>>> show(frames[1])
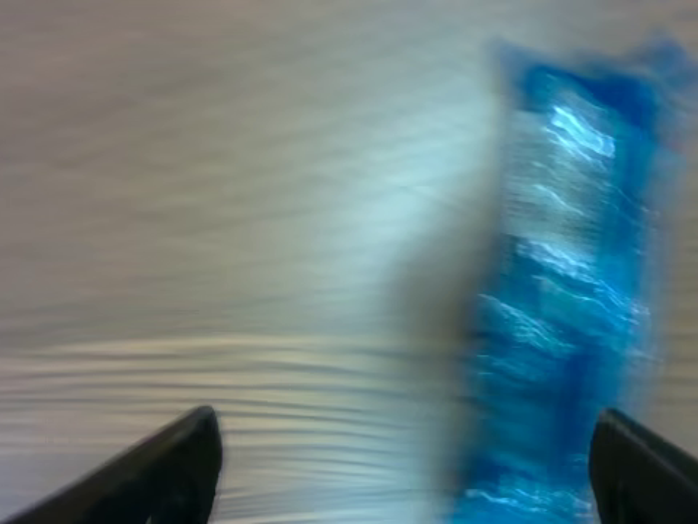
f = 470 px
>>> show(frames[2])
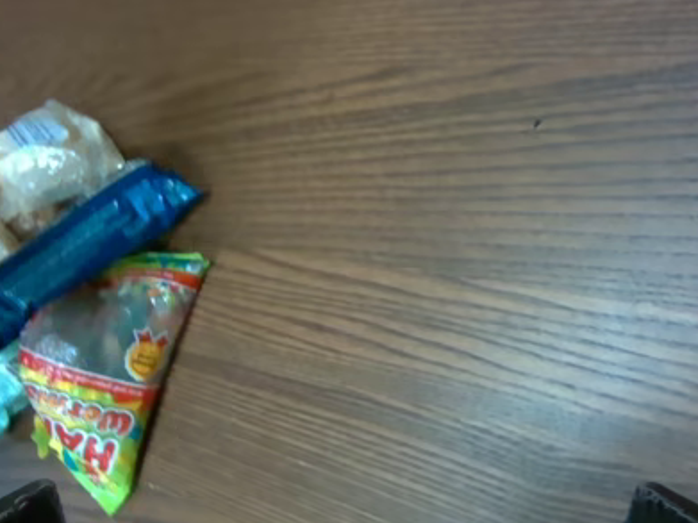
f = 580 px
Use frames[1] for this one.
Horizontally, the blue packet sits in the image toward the right.
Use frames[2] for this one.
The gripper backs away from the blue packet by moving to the right.
